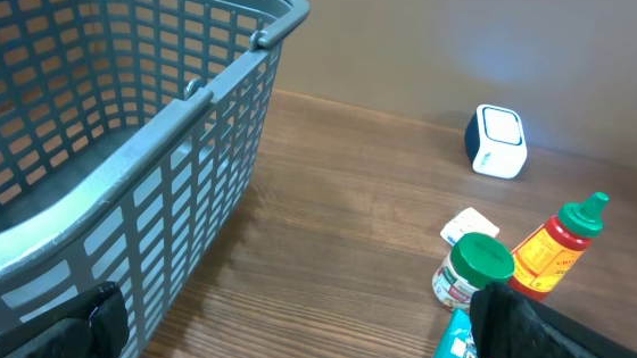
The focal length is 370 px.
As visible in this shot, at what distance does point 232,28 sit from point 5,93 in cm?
25.0

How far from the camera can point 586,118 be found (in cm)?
78.0

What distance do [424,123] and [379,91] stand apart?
4.83 inches

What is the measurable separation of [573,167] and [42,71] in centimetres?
94.4

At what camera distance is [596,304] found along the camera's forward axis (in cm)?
52.2

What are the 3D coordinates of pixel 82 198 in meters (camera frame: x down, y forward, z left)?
(0.008, 0.140, 0.092)

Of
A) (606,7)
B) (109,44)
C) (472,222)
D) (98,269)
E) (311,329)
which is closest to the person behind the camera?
(98,269)

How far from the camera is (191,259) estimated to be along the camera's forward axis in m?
0.362

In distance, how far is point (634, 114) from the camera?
76.2cm

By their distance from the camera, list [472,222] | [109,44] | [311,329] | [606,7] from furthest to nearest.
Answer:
[606,7] → [472,222] → [109,44] → [311,329]

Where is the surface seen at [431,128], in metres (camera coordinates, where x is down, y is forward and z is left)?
(-0.108, 0.800, -0.242)

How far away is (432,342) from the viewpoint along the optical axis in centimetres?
43.0

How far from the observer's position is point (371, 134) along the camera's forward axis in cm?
73.9

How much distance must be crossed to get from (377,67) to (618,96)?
0.477m

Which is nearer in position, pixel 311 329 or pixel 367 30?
pixel 311 329

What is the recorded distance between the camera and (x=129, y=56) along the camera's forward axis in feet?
1.609

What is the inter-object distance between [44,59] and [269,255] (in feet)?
1.141

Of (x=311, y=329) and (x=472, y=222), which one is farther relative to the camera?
(x=472, y=222)

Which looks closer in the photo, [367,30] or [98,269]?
[98,269]

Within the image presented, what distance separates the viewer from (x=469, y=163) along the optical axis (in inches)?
28.61

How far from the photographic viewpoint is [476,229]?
0.551 m

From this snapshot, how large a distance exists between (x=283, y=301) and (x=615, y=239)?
1.909 feet

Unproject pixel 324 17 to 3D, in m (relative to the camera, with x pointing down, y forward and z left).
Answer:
(-0.311, 0.703, -0.011)
